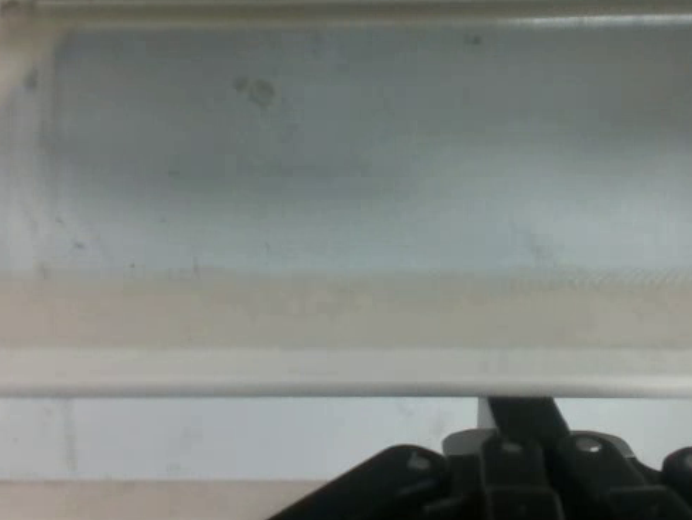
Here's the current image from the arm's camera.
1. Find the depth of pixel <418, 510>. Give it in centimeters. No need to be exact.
The depth is 13 centimeters.
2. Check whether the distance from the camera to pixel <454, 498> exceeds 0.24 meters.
No
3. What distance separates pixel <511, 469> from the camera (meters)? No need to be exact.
Roughly 0.13 meters.
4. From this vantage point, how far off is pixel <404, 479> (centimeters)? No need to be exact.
It's about 13 centimeters away.
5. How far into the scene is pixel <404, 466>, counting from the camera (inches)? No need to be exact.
About 5 inches from the camera.
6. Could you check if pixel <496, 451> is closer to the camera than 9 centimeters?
No
